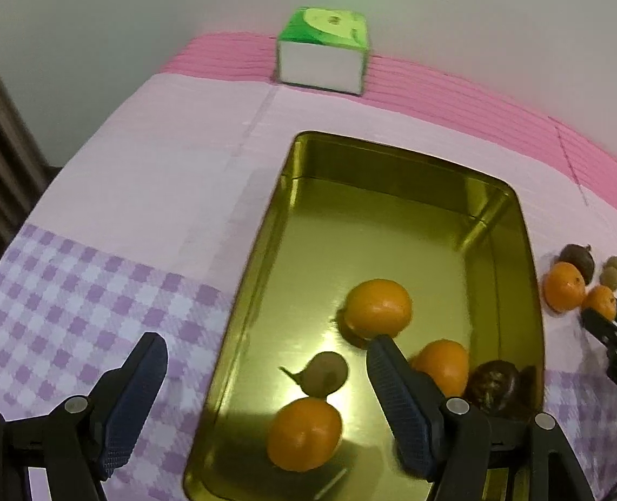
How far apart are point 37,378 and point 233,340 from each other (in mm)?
144

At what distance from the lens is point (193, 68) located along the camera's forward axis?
354 millimetres

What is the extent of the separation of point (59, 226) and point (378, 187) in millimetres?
258

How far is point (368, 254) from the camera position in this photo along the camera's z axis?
227 mm

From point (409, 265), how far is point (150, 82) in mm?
351

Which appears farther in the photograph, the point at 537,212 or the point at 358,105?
the point at 358,105

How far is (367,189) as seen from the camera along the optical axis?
10.09 inches

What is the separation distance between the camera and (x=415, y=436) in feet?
0.239

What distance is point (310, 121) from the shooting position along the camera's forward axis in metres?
0.304

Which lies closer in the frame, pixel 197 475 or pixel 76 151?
pixel 197 475

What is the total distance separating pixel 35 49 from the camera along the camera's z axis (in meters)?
0.438

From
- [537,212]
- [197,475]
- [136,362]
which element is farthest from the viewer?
[537,212]

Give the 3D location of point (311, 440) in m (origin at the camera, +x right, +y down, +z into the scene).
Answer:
(0.004, 0.086, 0.135)

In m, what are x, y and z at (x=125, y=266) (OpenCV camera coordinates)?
(-0.124, 0.011, 0.204)

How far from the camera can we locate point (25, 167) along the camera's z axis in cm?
69.3

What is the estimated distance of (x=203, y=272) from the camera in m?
0.208

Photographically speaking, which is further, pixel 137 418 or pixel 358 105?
pixel 358 105

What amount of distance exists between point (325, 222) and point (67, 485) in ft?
0.705

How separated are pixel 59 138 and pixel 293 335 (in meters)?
0.888

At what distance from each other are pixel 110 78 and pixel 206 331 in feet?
1.943

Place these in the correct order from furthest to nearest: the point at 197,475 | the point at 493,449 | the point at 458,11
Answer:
1. the point at 458,11
2. the point at 197,475
3. the point at 493,449

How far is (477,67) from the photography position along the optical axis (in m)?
0.377

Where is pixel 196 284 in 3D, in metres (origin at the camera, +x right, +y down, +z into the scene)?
(-0.071, 0.022, 0.203)
